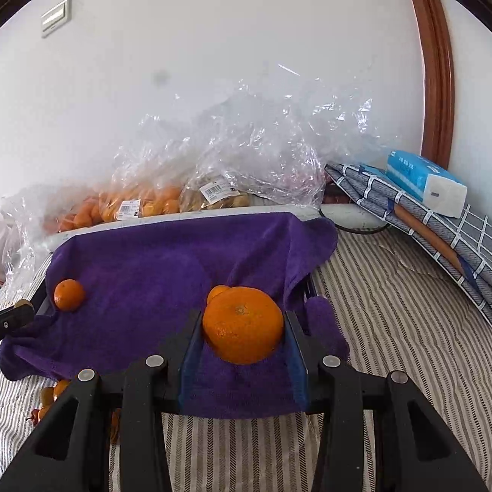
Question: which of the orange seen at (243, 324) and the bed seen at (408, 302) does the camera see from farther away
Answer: bed

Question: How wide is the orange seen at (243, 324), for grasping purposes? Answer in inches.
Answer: 1.5

